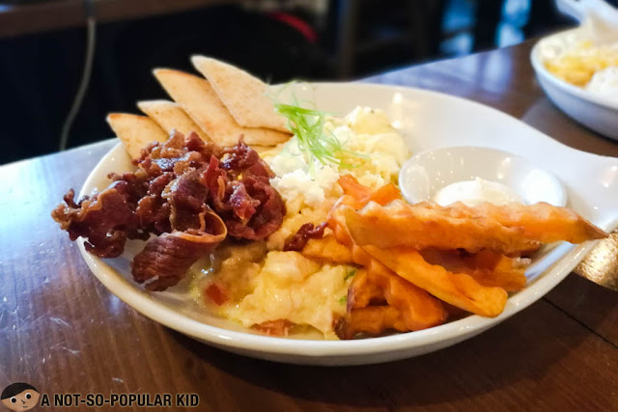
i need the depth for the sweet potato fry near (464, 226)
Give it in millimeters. 244
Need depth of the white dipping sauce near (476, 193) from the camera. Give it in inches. 11.9
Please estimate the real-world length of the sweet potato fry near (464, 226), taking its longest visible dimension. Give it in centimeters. 8.9
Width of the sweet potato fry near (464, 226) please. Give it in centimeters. 1.4
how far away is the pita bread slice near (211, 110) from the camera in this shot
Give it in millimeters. 375
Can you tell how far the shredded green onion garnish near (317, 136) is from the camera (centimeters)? 33.2
